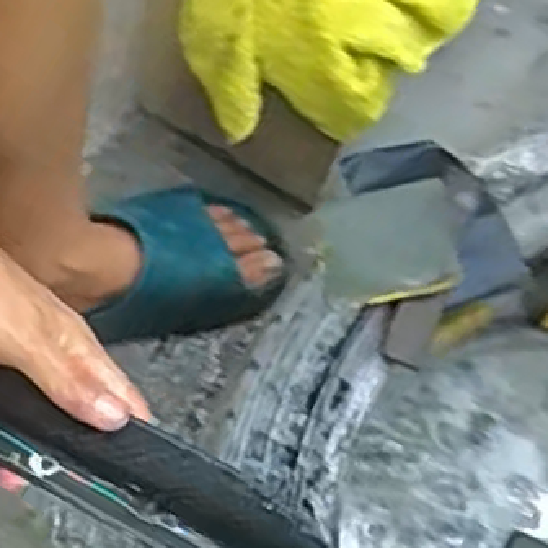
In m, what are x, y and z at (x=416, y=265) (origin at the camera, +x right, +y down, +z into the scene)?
(0.074, -0.004, 0.556)

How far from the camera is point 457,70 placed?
3.182 ft

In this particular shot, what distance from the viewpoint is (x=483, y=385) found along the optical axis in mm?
803

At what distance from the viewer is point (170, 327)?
0.76 m

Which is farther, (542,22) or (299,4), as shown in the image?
(542,22)

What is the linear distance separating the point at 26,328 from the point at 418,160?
0.28 meters

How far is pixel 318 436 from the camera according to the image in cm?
53.0

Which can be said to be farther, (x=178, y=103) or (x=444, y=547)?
(x=178, y=103)

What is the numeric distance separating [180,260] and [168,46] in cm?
21.5

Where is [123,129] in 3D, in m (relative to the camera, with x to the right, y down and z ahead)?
(-0.127, -0.121, 0.856)

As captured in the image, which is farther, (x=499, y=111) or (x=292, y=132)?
(x=499, y=111)

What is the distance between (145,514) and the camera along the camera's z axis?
452 mm

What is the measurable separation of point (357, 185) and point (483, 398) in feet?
0.87

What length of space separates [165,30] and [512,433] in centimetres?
42.6

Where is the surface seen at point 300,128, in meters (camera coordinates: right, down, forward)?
(0.018, -0.105, 0.754)

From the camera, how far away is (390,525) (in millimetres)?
745

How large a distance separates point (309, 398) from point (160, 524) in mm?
119

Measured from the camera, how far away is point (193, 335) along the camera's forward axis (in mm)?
773

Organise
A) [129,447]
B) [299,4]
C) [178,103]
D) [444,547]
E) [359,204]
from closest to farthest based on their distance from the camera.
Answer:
[129,447] < [359,204] < [299,4] < [444,547] < [178,103]

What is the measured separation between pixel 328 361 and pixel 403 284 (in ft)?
0.19

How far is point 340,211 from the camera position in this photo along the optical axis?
0.60 meters

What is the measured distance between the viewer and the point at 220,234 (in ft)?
2.56

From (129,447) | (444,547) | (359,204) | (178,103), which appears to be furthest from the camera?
(178,103)
